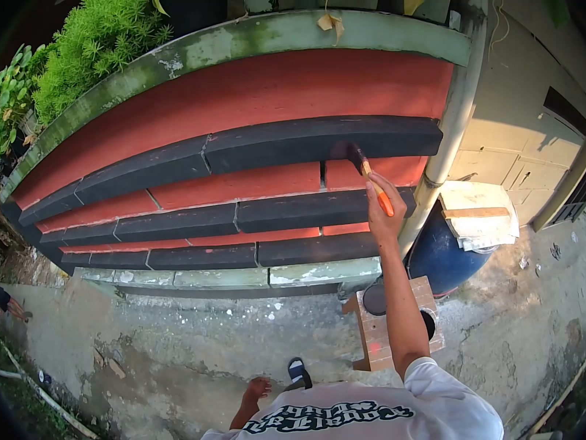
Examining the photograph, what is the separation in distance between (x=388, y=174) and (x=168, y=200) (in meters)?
0.756

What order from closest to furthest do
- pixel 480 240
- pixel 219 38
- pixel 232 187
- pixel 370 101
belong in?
pixel 219 38, pixel 370 101, pixel 232 187, pixel 480 240

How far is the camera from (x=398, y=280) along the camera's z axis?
0.399m

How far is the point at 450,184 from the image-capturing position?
1.012 m

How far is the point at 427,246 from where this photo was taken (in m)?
1.135

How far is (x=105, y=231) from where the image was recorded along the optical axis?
2.530 ft

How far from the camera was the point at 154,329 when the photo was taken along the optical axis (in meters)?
1.431

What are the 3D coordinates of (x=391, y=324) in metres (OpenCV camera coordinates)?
(0.199, 0.214, 0.393)

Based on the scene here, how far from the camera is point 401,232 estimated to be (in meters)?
1.073

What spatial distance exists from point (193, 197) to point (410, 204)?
2.433ft

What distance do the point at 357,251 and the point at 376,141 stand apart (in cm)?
58.2

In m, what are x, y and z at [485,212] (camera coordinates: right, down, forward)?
(1.013, -0.045, 0.867)

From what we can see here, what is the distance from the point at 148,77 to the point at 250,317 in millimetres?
1550

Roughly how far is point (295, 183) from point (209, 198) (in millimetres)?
292

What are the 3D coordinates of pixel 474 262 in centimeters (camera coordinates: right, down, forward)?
(98.0, 23.3, 91.0)

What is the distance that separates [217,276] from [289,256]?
49.8 cm

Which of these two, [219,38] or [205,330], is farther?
[205,330]

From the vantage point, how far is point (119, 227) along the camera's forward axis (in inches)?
29.56

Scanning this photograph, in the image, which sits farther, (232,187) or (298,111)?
(232,187)

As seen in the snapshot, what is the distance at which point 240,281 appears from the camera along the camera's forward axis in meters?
1.169

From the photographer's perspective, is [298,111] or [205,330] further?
[205,330]

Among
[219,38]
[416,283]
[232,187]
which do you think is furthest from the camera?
[416,283]

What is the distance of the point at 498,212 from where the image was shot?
0.844 metres
